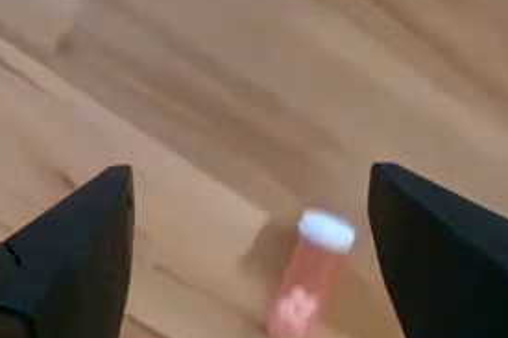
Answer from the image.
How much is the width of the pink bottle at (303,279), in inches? I'd say 1.0 inches.
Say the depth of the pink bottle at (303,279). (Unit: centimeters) Roughly 31.2 centimeters from the viewpoint.
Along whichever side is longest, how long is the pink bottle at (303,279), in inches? Around 2.9 inches, longest side.
